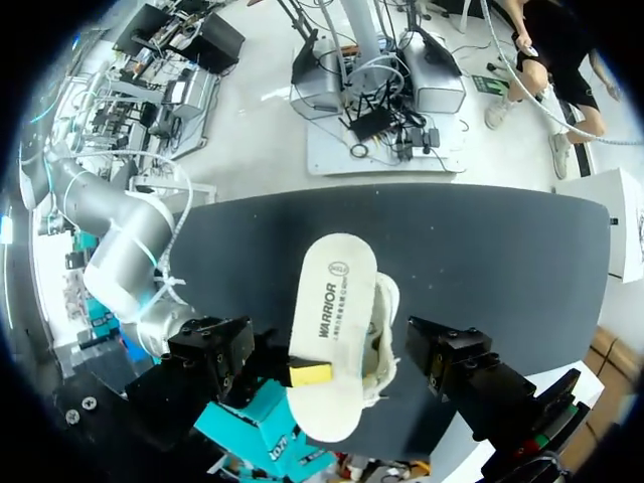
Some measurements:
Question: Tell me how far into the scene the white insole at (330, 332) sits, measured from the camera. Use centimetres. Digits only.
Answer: 18.0

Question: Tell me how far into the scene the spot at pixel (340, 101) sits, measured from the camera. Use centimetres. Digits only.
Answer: 81.8

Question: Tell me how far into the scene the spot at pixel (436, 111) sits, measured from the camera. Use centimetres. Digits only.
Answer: 76.4

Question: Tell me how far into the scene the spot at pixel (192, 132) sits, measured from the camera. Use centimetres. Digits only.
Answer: 131.8

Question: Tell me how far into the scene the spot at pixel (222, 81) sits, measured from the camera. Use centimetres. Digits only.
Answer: 130.0

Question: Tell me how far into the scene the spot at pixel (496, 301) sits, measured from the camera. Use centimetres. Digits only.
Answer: 26.0

